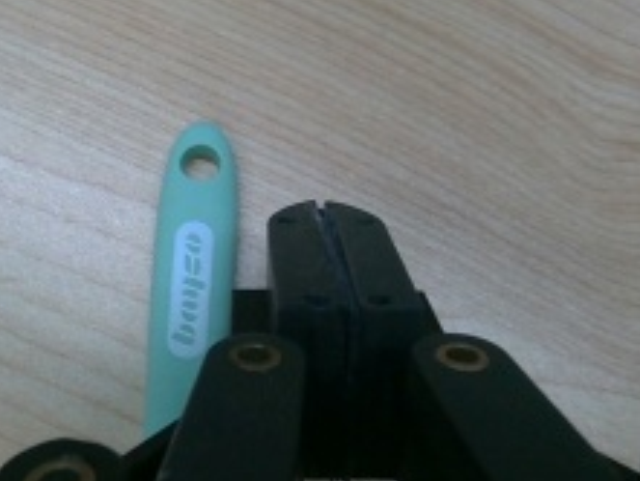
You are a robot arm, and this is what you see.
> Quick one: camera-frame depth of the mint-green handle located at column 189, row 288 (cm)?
From where the picture was taken, the mint-green handle located at column 189, row 288 is about 11.5 centimeters away.
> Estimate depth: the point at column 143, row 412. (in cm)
The point at column 143, row 412 lies at roughly 11.3 centimeters from the camera.
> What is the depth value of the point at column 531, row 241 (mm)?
The camera is separated from the point at column 531, row 241 by 131 millimeters.
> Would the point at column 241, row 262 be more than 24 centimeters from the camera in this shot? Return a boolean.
false
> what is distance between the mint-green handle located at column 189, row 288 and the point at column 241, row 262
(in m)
The actual distance between the mint-green handle located at column 189, row 288 and the point at column 241, row 262 is close to 0.013 meters.
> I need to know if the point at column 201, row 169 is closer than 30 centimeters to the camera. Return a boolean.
true
